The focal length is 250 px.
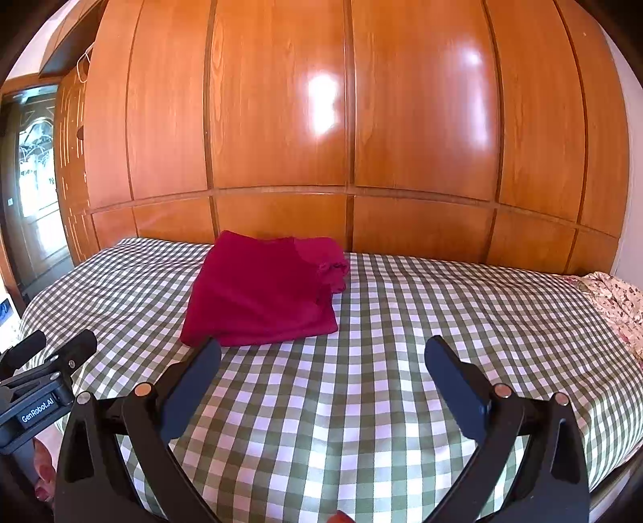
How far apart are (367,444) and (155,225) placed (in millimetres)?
882

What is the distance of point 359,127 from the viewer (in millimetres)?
514

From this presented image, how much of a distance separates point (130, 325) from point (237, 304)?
0.669 ft

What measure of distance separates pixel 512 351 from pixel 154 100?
1.07 metres

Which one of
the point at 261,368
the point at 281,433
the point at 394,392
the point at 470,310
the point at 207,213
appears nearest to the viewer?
the point at 281,433

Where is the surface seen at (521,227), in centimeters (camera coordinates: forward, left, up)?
(53.1, -57.4, 11.7)

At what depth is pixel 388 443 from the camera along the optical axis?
0.17 m

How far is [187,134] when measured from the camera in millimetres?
576

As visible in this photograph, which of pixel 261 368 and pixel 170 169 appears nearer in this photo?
pixel 261 368

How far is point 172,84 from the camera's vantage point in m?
0.50

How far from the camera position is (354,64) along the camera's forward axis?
44.1cm

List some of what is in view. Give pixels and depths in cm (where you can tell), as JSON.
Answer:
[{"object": "floral cloth", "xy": [619, 305]}, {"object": "glossy wooden panelled wall", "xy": [345, 120], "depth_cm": 51.1}]

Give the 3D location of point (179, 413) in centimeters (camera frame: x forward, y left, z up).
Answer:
(6.3, 4.8, -4.9)

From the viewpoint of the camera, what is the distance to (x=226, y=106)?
529 mm

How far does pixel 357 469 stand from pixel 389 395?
87mm

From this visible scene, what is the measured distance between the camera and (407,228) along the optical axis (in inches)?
23.65

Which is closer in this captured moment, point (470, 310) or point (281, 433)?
point (281, 433)

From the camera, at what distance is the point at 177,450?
15.2cm
